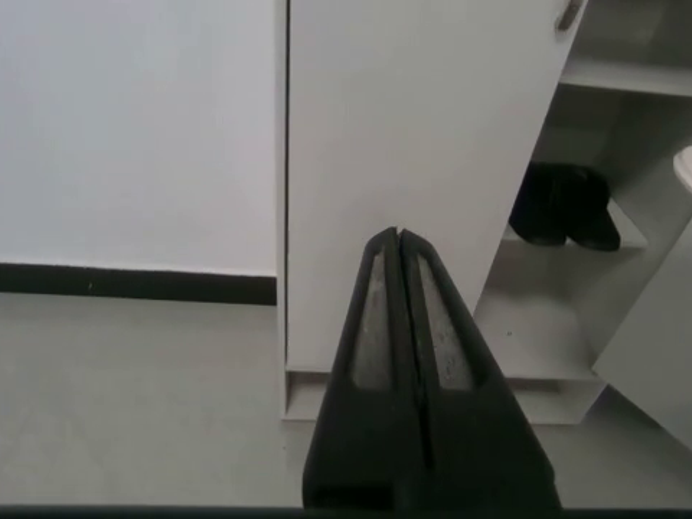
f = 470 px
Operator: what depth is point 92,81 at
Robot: 0.655 meters
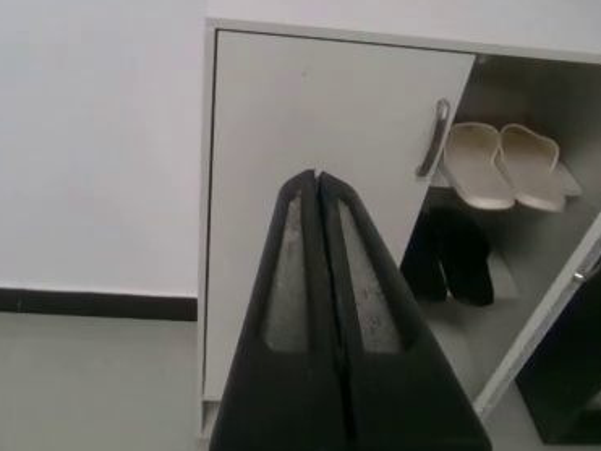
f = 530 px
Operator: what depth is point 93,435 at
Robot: 0.891 meters
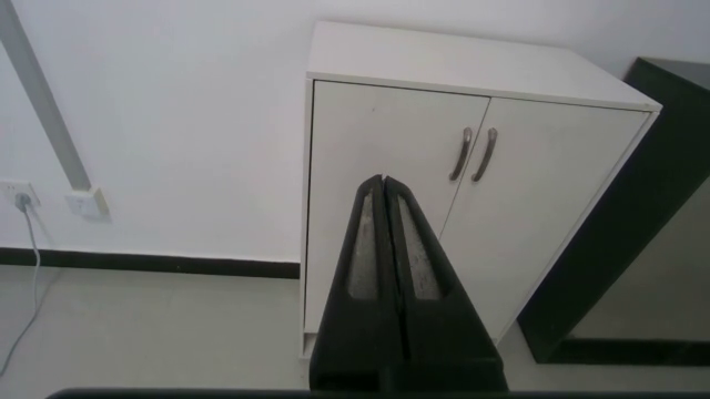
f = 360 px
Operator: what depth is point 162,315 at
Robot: 0.960 meters
